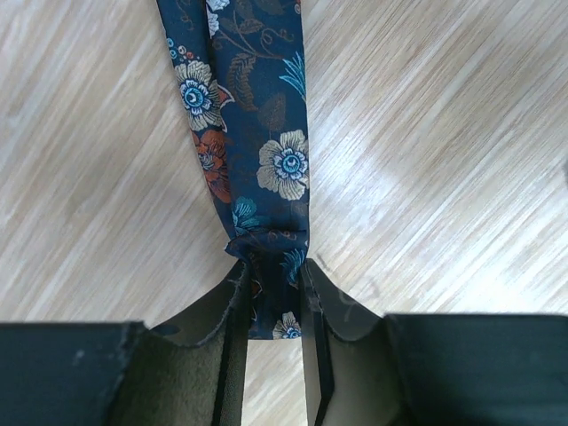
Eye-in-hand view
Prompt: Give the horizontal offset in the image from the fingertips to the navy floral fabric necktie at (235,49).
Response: 0.012 meters left

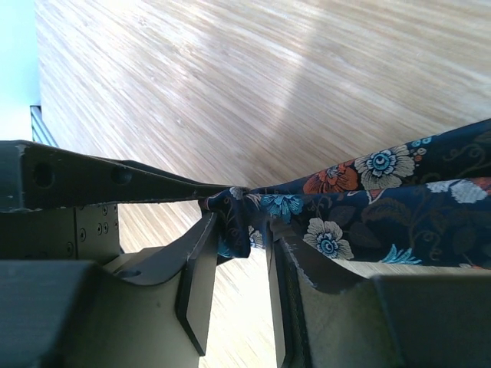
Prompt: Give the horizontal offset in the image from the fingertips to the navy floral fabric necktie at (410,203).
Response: 0.056 meters right

